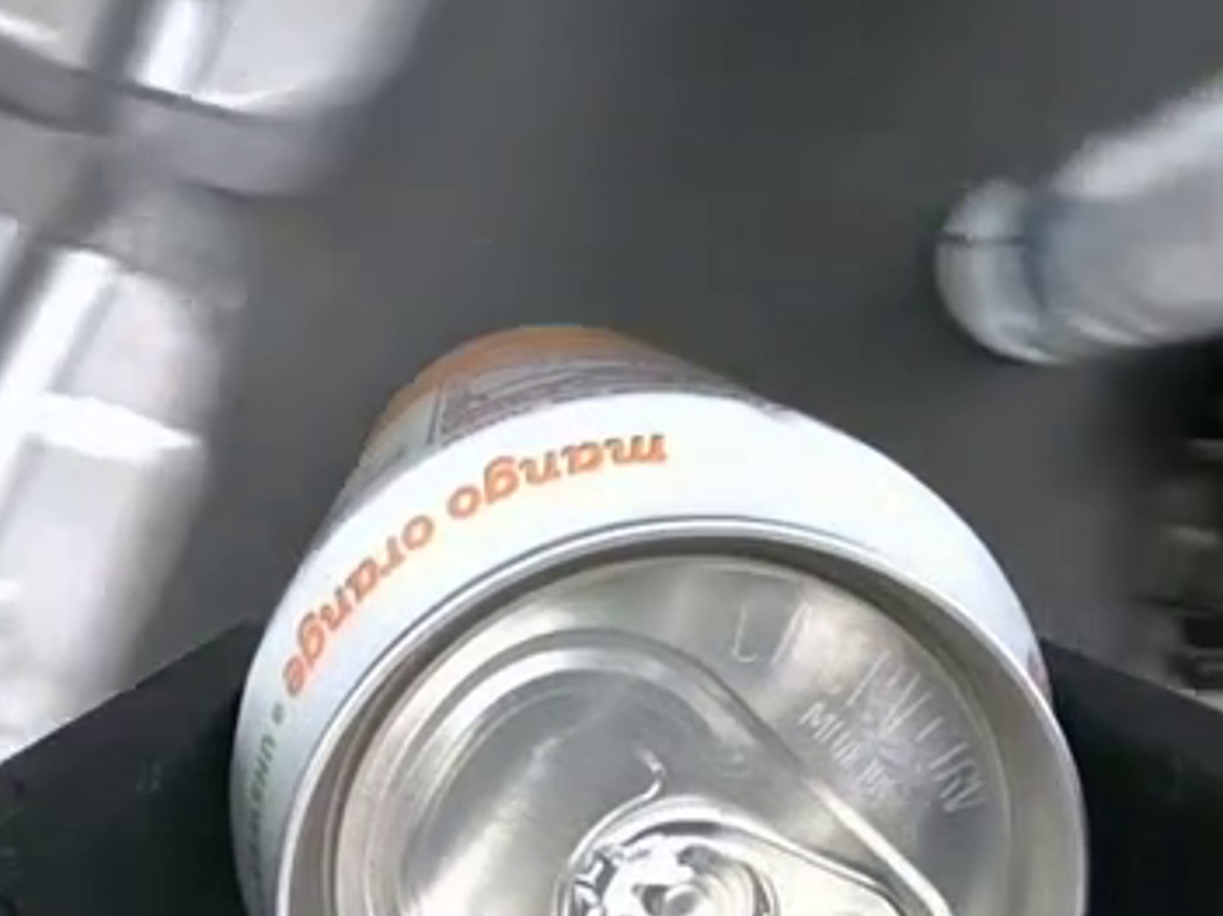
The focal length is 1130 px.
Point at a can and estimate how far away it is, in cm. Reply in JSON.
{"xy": [660, 806], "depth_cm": 7.9}
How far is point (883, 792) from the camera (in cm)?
8.1
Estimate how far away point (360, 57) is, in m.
0.322
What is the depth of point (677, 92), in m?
0.341
